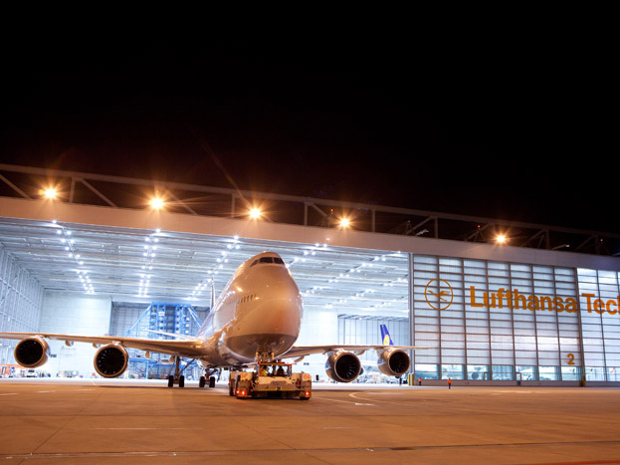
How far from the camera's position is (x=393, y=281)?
166 feet

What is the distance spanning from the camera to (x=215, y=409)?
12.3 m

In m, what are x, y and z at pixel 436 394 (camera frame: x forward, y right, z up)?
(23.64, 5.73, -7.36)

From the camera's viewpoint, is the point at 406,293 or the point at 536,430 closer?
the point at 536,430

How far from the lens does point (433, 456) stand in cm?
591

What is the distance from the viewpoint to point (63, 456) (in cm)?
554

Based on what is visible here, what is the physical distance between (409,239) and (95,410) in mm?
30011

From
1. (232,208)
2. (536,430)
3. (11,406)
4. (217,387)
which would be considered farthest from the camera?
(232,208)

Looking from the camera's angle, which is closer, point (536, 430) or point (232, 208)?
point (536, 430)

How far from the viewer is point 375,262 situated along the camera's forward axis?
42770mm

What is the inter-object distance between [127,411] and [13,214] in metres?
23.9

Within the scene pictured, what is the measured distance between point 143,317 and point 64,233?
37872 millimetres

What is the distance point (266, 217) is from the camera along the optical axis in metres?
39.6

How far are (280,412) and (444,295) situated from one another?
2987 cm

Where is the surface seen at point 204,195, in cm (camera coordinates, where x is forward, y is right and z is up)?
(3799, -763, 266)

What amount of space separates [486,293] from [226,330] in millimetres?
26401

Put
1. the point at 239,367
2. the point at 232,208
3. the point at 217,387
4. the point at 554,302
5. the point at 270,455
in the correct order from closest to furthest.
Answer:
the point at 270,455 → the point at 239,367 → the point at 217,387 → the point at 232,208 → the point at 554,302

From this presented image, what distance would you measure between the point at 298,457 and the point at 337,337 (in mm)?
65010

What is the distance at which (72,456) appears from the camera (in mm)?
5556

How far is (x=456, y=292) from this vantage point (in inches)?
1575

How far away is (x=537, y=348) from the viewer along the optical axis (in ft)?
135

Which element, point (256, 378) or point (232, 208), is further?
point (232, 208)

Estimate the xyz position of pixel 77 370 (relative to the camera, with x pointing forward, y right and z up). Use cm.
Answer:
(6366, -2814, -1673)
